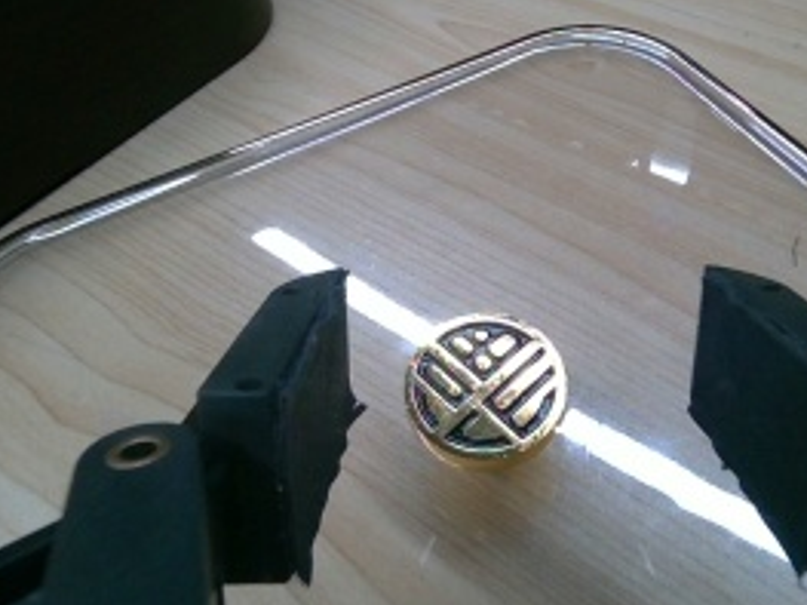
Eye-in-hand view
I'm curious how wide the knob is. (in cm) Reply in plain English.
3 centimeters
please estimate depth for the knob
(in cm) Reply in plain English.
Close to 13 centimeters.
